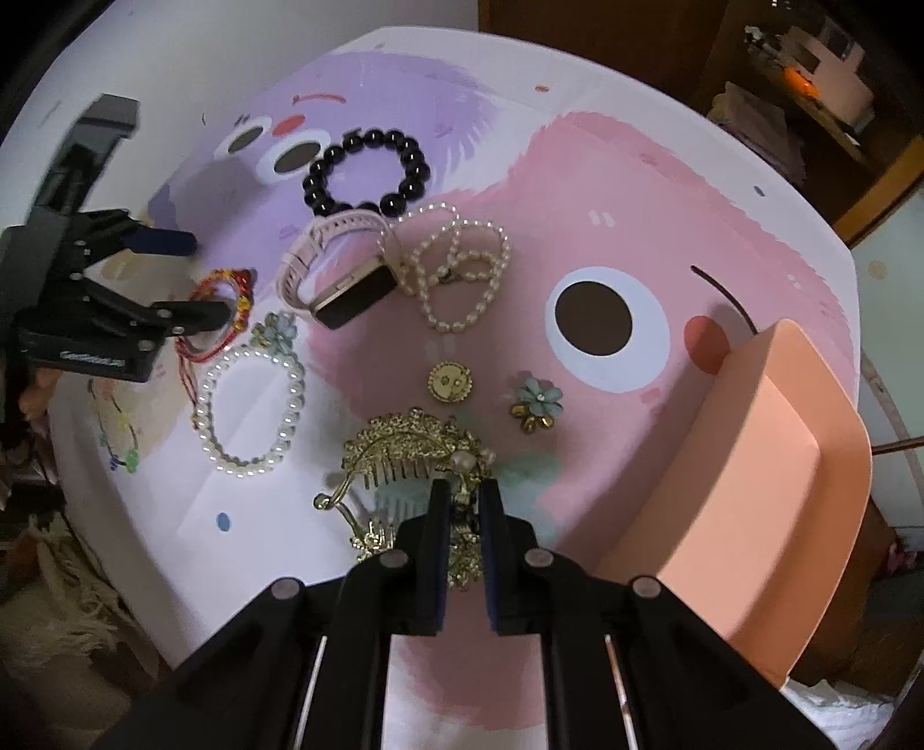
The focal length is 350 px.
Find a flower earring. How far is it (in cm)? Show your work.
Location: (537, 404)
Endpoints: (527, 432), (544, 388)
Apparent size = √((544 - 527)² + (432 - 388)²) = 47 px
Actual size ≈ 2.1 cm
Depth = focal length × actual size / apparent size = 350 × 2.1 / 47 = 15.6 cm
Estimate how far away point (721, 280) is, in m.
0.169
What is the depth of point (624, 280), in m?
0.170
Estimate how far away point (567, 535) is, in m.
0.144
